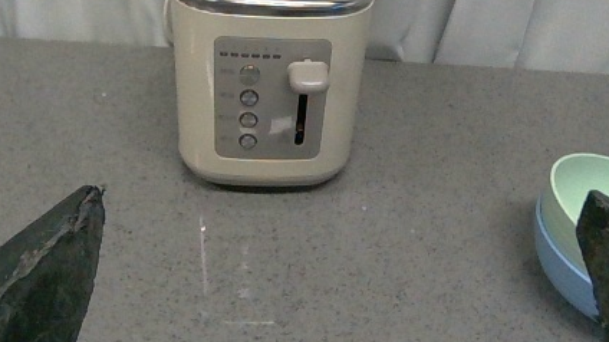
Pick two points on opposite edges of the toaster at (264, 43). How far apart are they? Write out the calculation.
Real size ≈ 14.2 cm
Edges: (174, 43), (365, 43)
Apparent size = 365 - 174 = 191 px
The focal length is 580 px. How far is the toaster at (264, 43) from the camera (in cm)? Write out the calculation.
Distance = focal length · real size / apparent size = 580 · 14.2 / 191 = 43.1 cm
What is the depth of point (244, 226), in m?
0.463
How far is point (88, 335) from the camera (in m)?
0.372
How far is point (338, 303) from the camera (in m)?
0.404
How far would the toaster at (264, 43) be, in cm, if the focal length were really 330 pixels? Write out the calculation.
Distance = focal length · real size / apparent size = 330 · 14.2 / 191 = 24.5 cm
